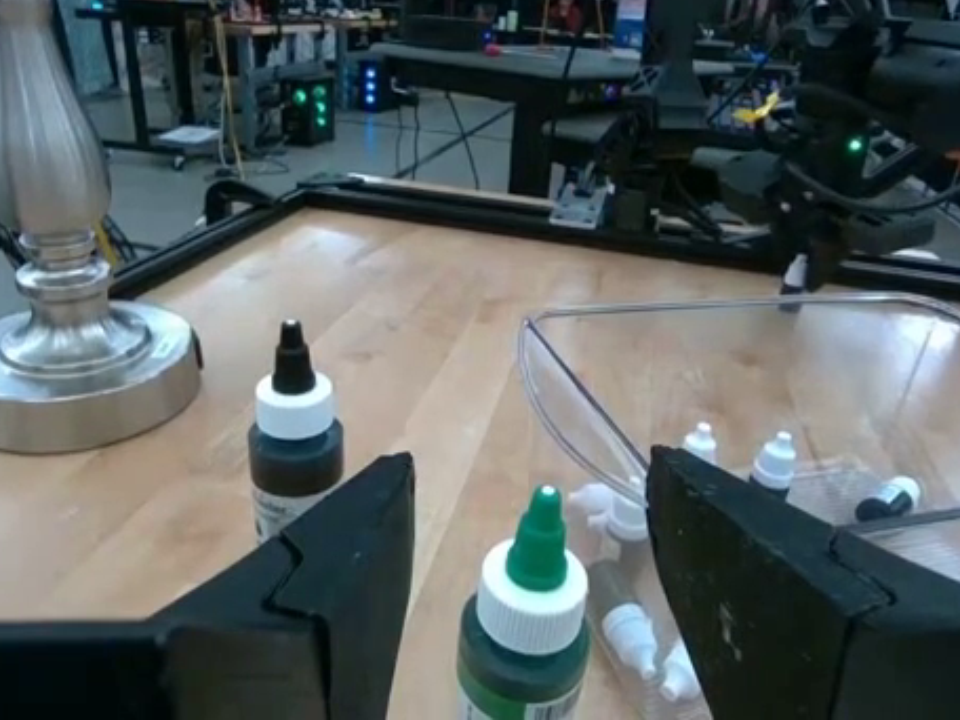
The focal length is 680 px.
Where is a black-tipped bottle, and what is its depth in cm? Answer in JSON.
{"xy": [295, 438], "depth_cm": 23.9}
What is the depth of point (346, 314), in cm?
51.8
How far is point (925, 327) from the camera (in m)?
0.594
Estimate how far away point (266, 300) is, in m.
0.529
